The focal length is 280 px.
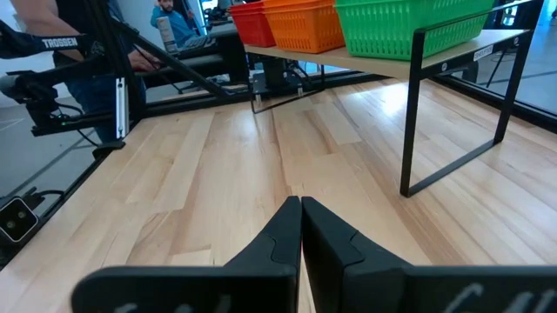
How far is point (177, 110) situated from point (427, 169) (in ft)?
1.966

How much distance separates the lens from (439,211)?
0.294 metres

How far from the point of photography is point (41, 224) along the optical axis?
374mm

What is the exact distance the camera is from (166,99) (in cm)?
77.9

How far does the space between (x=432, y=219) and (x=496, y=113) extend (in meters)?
0.314

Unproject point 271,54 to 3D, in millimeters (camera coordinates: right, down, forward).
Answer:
(-10, -172, 464)

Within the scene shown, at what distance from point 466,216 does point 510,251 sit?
0.160ft

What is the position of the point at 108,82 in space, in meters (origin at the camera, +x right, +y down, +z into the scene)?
(-0.425, -0.191, 0.700)

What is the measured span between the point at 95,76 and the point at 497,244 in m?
0.800

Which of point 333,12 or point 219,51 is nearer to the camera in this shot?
point 333,12

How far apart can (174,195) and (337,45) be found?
0.992 feet

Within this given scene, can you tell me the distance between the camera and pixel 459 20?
0.258m

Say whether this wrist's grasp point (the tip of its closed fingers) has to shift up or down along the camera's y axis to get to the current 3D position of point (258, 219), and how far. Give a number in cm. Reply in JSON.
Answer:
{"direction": "down", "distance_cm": 5.2}

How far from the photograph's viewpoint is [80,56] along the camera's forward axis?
25.50 inches

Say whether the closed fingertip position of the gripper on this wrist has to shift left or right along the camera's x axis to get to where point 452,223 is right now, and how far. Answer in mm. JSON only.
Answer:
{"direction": "right", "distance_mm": 163}

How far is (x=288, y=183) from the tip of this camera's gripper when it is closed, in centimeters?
27.0

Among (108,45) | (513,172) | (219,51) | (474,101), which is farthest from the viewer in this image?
(219,51)

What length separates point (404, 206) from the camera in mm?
308

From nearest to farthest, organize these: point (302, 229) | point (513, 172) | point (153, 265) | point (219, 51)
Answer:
point (302, 229) → point (153, 265) → point (513, 172) → point (219, 51)

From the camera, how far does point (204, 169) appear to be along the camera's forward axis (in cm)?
44.6

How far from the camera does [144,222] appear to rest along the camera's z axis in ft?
1.147

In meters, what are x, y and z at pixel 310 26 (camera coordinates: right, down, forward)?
(0.041, -0.167, 0.354)

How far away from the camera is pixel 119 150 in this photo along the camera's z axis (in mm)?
562

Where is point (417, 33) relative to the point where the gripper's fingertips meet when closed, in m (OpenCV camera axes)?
(0.106, -0.123, 0.125)

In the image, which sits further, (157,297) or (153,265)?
(153,265)

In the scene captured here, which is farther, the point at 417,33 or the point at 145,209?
the point at 145,209

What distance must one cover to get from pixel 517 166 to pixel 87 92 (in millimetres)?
911
